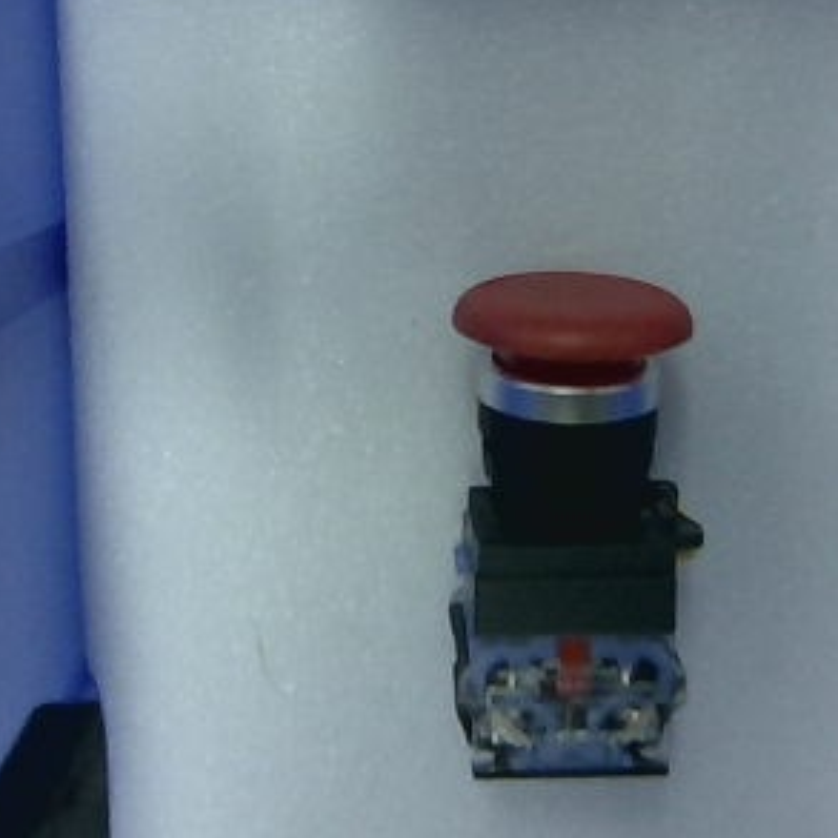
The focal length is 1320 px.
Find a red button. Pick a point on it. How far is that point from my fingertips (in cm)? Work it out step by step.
Where the fingertips would meet: pixel (521, 725), depth ≈ 16.0 cm
Red button: pixel (556, 324), depth ≈ 20.4 cm
Ahead = object depth - fingertip depth = 20.4 - 16.0 = 4.4 cm
Right of the fingertips ≈ 0.8 cm
Down from the fingertips ≈ -4.6 cm
Distance = sqrt(ahead^2 + right^2 + down^2) = sqrt(4.4^2 + 0.8^2 + (-4.6)^2) = 6.4 cm
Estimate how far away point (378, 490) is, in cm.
24.5
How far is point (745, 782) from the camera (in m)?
0.25
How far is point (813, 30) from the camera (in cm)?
23.2
